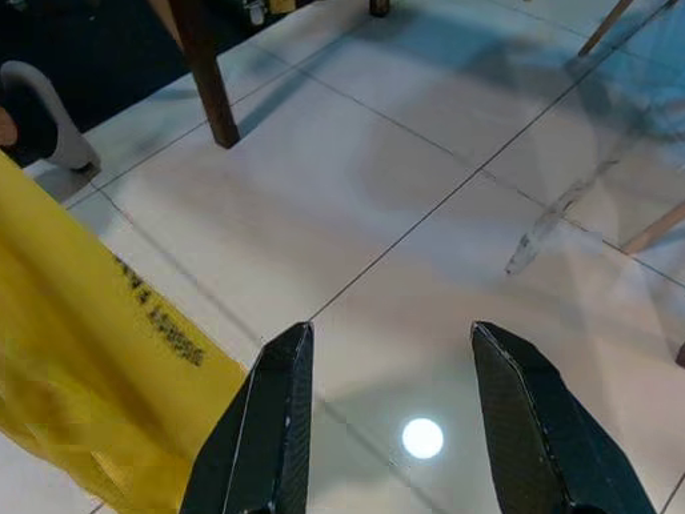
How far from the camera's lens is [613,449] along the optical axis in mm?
76

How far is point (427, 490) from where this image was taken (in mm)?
724

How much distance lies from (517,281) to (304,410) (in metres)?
0.87

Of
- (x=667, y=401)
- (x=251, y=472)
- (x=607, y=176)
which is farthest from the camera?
(x=607, y=176)

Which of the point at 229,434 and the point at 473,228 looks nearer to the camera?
the point at 229,434

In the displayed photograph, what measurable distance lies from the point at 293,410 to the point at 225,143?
111.0 cm

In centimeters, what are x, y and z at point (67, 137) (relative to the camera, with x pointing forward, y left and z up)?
(102.1, 51.3, 22.2)

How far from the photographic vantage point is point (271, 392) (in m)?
0.09

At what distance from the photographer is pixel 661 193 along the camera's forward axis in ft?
3.27

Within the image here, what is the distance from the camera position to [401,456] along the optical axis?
2.475 ft

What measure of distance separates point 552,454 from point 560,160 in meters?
1.09

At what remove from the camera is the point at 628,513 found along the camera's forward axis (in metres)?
0.07

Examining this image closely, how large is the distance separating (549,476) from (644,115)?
1248 mm

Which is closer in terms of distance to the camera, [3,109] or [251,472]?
[251,472]

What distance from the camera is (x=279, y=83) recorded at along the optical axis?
1266 millimetres

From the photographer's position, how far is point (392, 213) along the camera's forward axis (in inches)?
39.78

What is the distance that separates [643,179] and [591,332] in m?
0.36

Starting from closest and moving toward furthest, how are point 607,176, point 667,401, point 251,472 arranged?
point 251,472 < point 667,401 < point 607,176

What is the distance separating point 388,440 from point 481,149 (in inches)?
24.20

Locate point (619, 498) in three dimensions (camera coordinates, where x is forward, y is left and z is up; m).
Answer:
(0.067, -0.035, -0.030)

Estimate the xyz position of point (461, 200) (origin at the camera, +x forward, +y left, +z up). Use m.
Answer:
(1.019, -0.223, 0.105)

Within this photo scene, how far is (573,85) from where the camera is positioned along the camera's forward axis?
119.0 cm

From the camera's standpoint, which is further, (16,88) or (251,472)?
(16,88)
